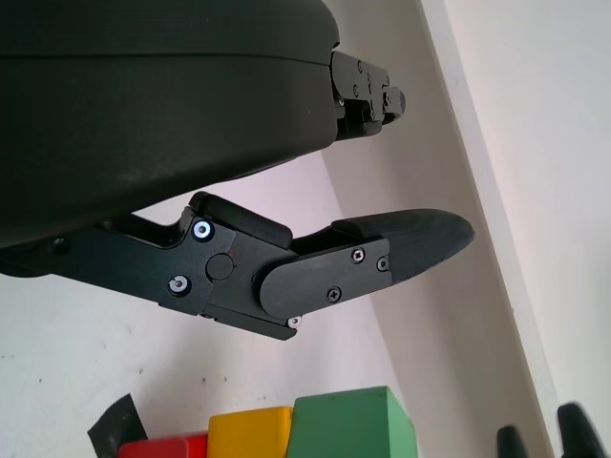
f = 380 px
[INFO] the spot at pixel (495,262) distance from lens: 20.1 inches
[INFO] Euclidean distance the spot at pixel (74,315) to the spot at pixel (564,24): 22.9 inches
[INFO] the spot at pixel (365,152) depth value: 21.9 inches
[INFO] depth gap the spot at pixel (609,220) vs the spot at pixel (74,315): 11.6 inches
